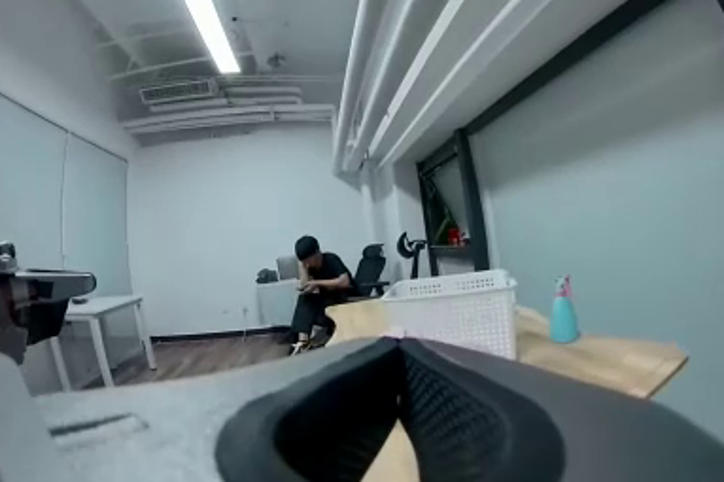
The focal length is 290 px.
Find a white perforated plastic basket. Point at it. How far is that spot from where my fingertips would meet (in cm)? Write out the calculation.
Where the fingertips would meet: at (382, 334), depth ≈ 10.7 cm
White perforated plastic basket: at (471, 307), depth ≈ 69.5 cm
Ahead = object depth - fingertip depth = 69.5 - 10.7 = 58.8 cm
Right of the fingertips ≈ 18.9 cm
Down from the fingertips ≈ 22.1 cm
Straight-line distance = √(ahead² + right² + down²) = √(58.8² + 18.9² + 22.1²) = 65.6 cm
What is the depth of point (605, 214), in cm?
107.4
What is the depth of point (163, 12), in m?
2.072
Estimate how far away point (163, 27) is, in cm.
224.3
